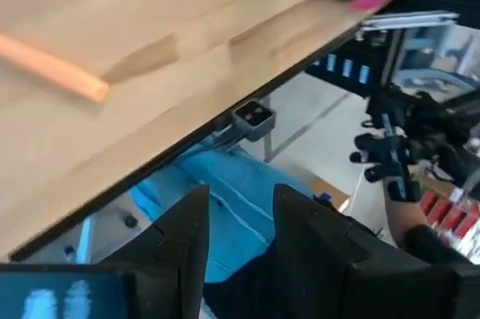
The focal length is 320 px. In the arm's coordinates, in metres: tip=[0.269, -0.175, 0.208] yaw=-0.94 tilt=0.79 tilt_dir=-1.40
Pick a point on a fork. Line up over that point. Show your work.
Fork: pixel (27, 56)
Going straight down, the gripper lands at: (32, 33)
Error right in the picture: about -0.009 m
Error up in the picture: about -0.016 m
Picture right, in the arm's axes = (cos(yaw), sin(yaw)) = (cos(-0.94), sin(-0.94)) = (0.590, -0.808)
Picture up, in the arm's axes = (-sin(yaw), cos(yaw)) = (0.808, 0.590)
Move = error right * picture right + error up * picture up = -0.009 * (0.590, -0.808) + (-0.016) * (0.808, 0.590) = (-0.018, -0.002) m
New position = tip + move = (0.269, -0.175) + (-0.018, -0.002) = (0.251, -0.177) m
Distance to move = sqrt((-0.018)^2 + (-0.002)^2) = 0.018 m
Lined up before moving (within 0.02 m)? 0.018 < 0.02, so yes
